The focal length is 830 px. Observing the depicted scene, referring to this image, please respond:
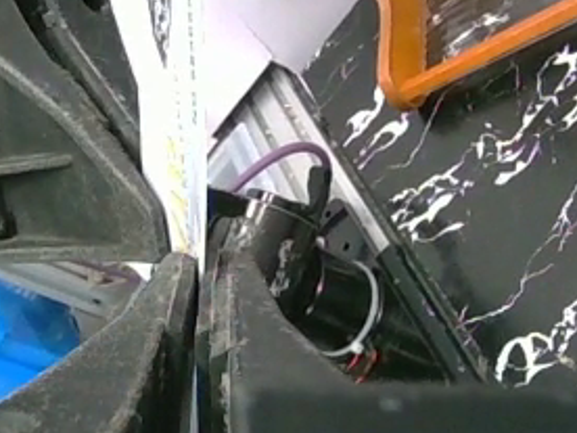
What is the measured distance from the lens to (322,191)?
20.83 inches

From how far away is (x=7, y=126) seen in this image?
210mm

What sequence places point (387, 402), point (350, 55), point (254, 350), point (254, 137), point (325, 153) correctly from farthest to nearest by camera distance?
point (254, 137) → point (350, 55) → point (325, 153) → point (254, 350) → point (387, 402)

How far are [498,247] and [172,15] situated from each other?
1.275 ft

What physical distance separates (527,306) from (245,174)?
326mm

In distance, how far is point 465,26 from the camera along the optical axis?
58.8 centimetres

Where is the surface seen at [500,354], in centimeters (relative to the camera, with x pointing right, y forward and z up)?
(11.6, 46.2, -7.5)

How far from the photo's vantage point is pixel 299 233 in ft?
1.526

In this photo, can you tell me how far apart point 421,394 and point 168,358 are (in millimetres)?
68

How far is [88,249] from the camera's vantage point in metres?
0.187

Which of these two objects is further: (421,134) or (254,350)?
(421,134)

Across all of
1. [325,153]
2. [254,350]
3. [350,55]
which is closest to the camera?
[254,350]

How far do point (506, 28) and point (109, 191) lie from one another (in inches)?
15.83

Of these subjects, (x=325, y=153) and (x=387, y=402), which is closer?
(x=387, y=402)

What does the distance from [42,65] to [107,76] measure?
0.016 meters

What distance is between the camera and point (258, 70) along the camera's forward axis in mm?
777

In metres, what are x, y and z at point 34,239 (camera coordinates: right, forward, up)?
(-0.065, 0.209, -0.006)

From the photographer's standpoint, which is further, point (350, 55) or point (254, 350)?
point (350, 55)

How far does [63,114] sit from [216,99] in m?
0.606

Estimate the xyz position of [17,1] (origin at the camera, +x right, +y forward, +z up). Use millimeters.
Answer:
(-71, 209, 56)

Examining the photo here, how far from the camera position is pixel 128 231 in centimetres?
17.6

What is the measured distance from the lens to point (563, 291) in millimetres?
447

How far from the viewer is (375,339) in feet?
1.722
